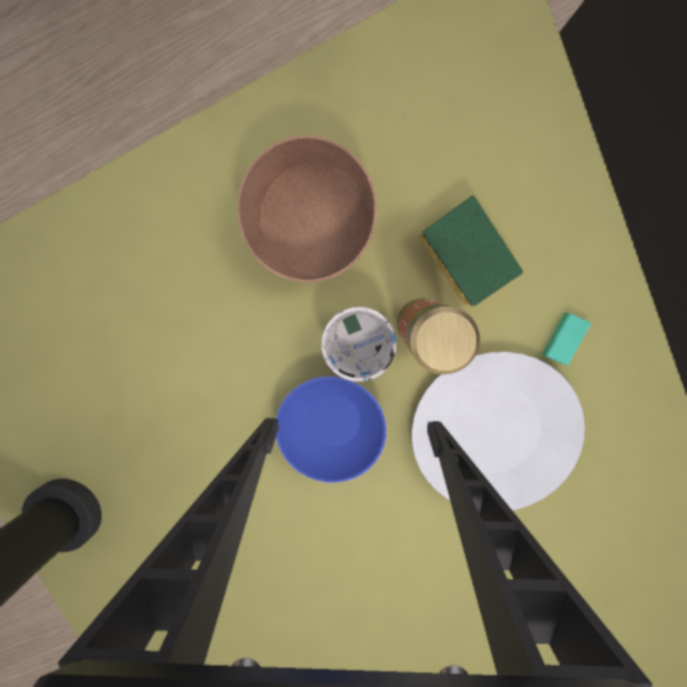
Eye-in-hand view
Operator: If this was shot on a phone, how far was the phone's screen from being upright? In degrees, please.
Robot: 80
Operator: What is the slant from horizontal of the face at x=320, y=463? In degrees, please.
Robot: 52
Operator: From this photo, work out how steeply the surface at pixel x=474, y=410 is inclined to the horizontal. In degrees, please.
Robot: 0
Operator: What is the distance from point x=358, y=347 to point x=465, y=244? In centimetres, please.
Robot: 15.2
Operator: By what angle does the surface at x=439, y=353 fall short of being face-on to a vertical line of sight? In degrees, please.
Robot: 0
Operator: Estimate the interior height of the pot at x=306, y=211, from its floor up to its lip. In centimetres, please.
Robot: 5.7
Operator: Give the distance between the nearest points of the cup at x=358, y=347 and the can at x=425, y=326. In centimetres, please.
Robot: 0.6
